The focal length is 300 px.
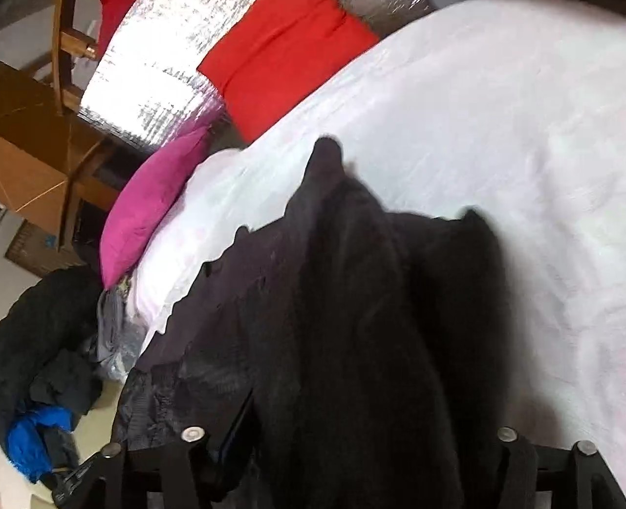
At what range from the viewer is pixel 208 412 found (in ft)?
0.48

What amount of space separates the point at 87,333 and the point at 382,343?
935 mm

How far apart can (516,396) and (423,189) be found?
13.6cm

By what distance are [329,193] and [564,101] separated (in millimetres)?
170

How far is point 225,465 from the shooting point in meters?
0.07

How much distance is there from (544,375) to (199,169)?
70.3 cm

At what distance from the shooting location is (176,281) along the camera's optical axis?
570 millimetres

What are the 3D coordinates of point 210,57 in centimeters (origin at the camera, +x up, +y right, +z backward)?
(56.5, -30.3, -68.8)

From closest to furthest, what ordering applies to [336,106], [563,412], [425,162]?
[563,412]
[425,162]
[336,106]

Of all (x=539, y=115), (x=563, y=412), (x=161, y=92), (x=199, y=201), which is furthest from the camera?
(x=161, y=92)

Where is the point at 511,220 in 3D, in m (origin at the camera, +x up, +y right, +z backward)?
(0.021, 0.100, -0.129)

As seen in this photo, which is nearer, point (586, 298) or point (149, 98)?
point (586, 298)

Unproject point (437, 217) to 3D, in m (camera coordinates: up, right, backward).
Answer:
(0.021, 0.065, -0.150)

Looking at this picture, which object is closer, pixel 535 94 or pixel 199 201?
pixel 535 94

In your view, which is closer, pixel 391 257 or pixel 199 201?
pixel 391 257

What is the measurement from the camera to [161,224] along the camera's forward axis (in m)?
0.63

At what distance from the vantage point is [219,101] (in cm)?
83.6

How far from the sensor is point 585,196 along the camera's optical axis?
100mm

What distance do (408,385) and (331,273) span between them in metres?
0.06

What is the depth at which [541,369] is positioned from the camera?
0.09 m

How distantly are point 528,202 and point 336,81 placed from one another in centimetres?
41.3

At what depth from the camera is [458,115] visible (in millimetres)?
190

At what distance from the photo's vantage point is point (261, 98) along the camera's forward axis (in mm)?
622
